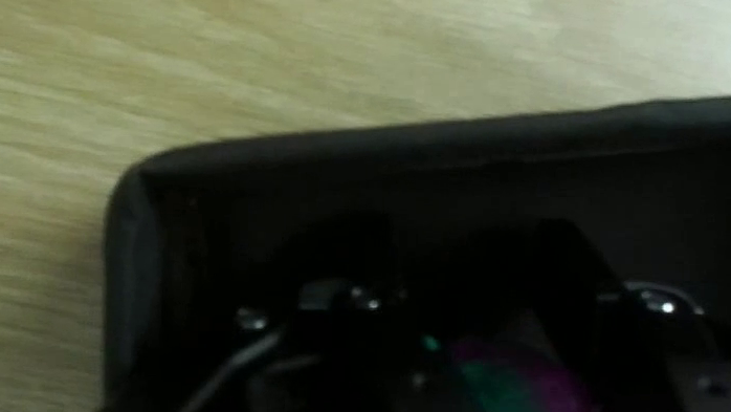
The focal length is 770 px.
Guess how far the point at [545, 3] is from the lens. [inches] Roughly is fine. Somewhere near 7 inches.
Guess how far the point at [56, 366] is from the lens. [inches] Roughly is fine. Somewhere near 7 inches.
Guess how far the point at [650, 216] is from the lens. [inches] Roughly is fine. Somewhere near 7 inches.
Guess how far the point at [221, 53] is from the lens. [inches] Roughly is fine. Somewhere near 7 inches.
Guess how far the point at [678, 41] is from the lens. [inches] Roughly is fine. Somewhere near 8 inches.
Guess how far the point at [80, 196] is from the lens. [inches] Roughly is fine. Somewhere near 7 inches.
